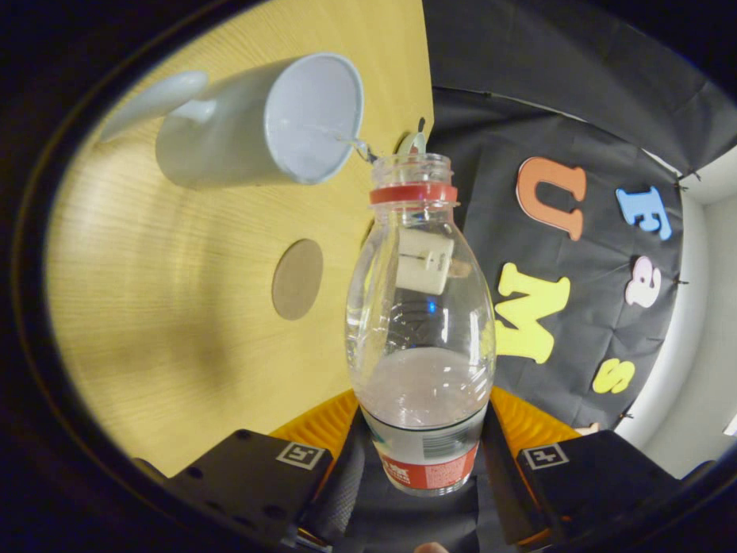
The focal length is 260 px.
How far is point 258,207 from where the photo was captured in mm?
210

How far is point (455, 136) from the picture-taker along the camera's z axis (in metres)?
0.755

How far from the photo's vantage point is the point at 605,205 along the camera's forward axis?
26.01 inches

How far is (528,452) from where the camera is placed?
54 millimetres

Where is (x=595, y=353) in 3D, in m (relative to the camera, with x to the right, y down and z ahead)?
(0.887, 0.357, 0.700)

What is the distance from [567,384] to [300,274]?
3.534 feet

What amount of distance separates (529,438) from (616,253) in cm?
108.8

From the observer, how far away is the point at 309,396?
14.79 inches

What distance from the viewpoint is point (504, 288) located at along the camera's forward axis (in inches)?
29.37

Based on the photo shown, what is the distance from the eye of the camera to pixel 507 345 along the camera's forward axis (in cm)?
75.5

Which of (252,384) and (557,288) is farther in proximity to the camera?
(557,288)

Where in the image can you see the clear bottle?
[421, 324]

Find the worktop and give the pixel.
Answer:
[171,309]

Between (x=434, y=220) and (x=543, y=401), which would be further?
(x=543, y=401)

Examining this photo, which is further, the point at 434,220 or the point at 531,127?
the point at 531,127

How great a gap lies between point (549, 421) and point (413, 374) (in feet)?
0.220

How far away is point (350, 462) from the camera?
75 millimetres

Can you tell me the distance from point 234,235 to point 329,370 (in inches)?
13.56

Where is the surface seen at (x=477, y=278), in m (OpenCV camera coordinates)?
(0.040, 0.001, 0.090)
